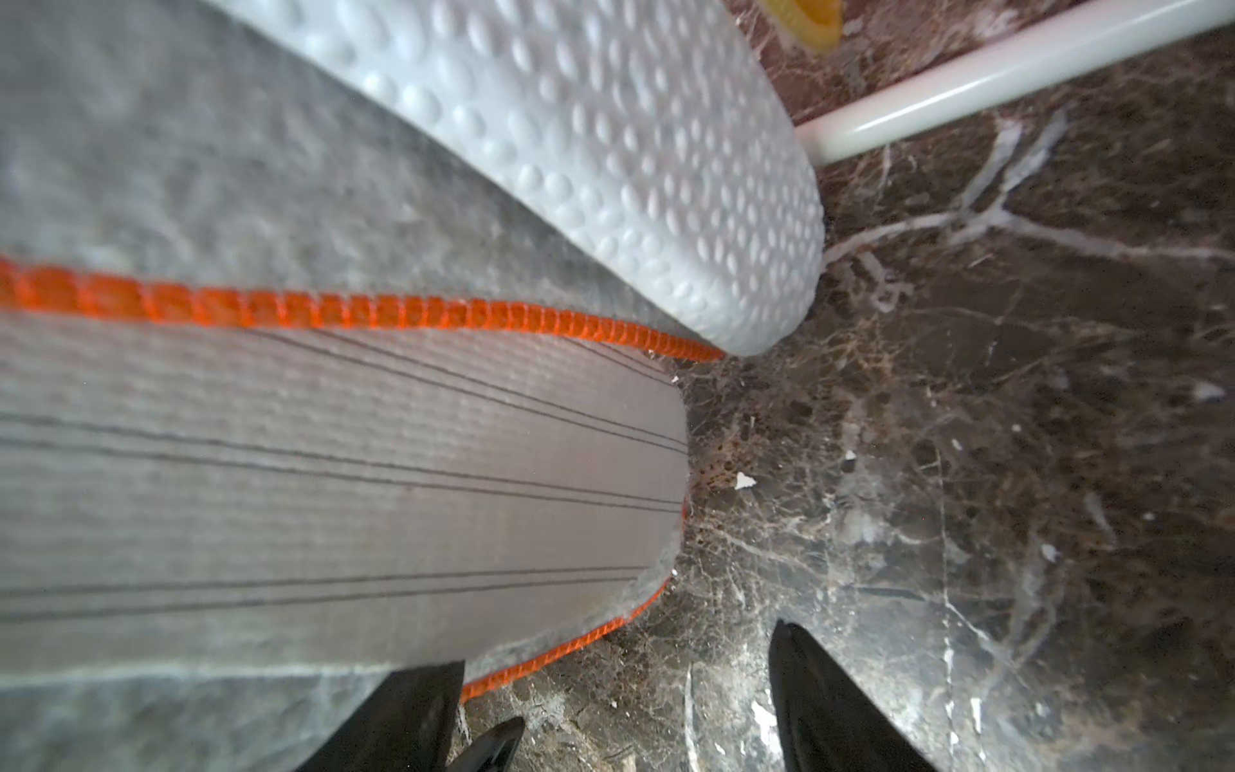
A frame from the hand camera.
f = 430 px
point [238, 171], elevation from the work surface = 153 millimetres
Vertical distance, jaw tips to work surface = 86 millimetres
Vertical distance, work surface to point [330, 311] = 143 millimetres
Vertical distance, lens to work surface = 158 millimetres
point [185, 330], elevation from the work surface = 156 millimetres
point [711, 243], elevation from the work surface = 88 millimetres
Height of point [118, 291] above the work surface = 161 millimetres
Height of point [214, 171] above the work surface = 154 millimetres
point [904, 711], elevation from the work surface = 0 millimetres
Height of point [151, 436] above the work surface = 158 millimetres
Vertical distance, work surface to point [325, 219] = 144 millimetres
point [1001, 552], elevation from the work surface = 0 millimetres
